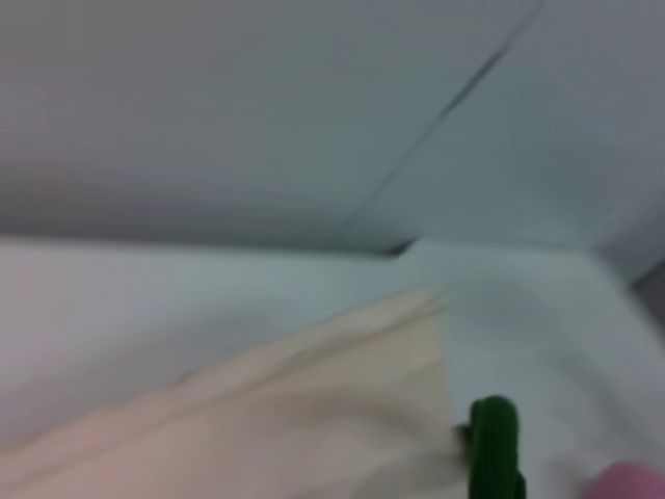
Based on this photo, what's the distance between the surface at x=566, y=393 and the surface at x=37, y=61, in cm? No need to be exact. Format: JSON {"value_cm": 46}
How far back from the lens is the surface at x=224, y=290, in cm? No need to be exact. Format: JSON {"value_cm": 38}
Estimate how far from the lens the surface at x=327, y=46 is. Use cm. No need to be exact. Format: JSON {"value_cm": 33}
